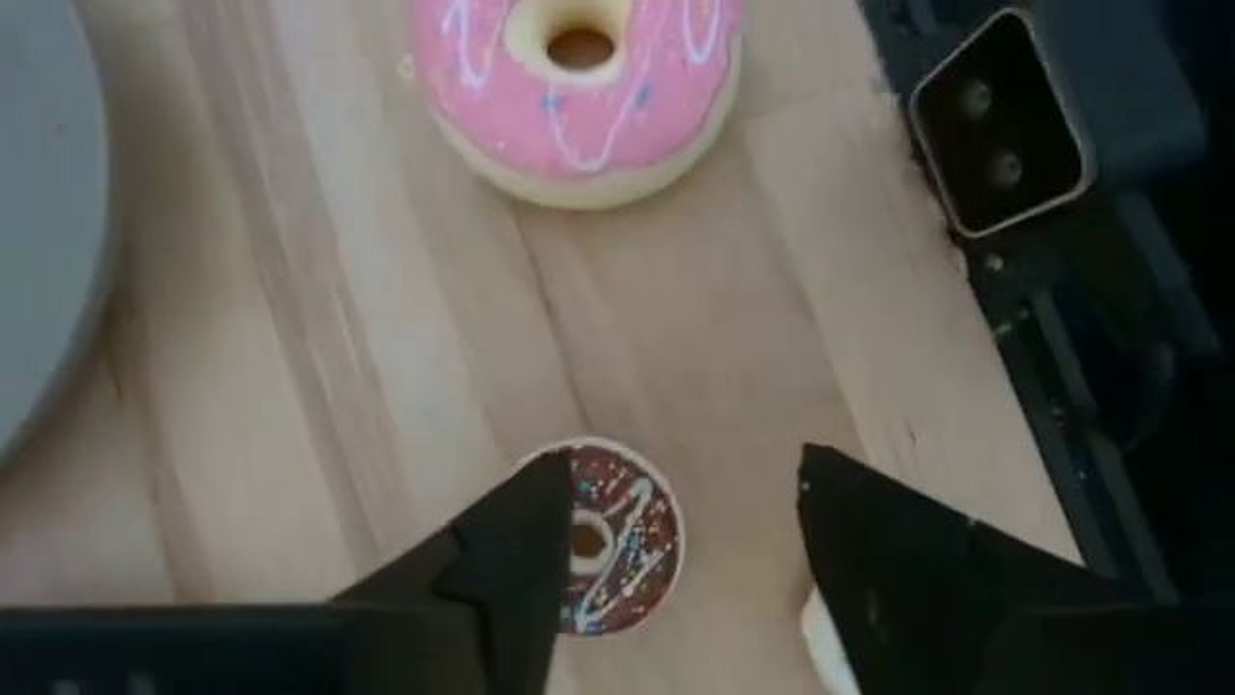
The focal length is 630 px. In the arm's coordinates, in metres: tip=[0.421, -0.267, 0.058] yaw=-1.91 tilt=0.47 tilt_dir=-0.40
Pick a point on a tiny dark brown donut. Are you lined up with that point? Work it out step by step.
Tiny dark brown donut: at (608, 537)
Where the gripper would land: (654, 451)
Offset right in the picture ≈ -0.013 m
Offset up in the picture ≈ -0.020 m
Picture right, in the arm's axes = (cos(yaw), sin(yaw)) = (cos(-1.91), sin(-1.91)) = (-0.333, -0.943)
Picture up, in the arm's axes = (-sin(yaw), cos(yaw)) = (0.943, -0.333)
Move = offset right · picture right + offset up · picture up = -0.013 · (-0.333, -0.943) + (-0.020) · (0.943, -0.333) = (-0.015, 0.019) m
Goal = tip + move = (0.421, -0.267) + (-0.015, 0.019) = (0.406, -0.248) m
Distance to move = √((-0.015)² + 0.019²) = 0.024 m
Lined up (within 0.02 m)? 0.024 ≥ 0.02, so no
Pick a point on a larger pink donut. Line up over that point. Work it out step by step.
Larger pink donut: at (574, 80)
Where the gripper would land: (654, 451)
Offset right in the picture ≈ -0.021 m
Offset up in the picture ≈ 0.089 m
Picture right, in the arm's axes = (cos(yaw), sin(yaw)) = (cos(-1.91), sin(-1.91)) = (-0.333, -0.943)
Picture up, in the arm's axes = (-sin(yaw), cos(yaw)) = (0.943, -0.333)
Move = offset right · picture right + offset up · picture up = -0.021 · (-0.333, -0.943) + 0.089 · (0.943, -0.333) = (0.091, -0.010) m
Goal = tip + move = (0.421, -0.267) + (0.091, -0.010) = (0.512, -0.277) m
Distance to move = √(0.091² + (-0.010)²) = 0.092 m
Lined up before the move (within 0.02 m)? 0.092 ≥ 0.02, so no
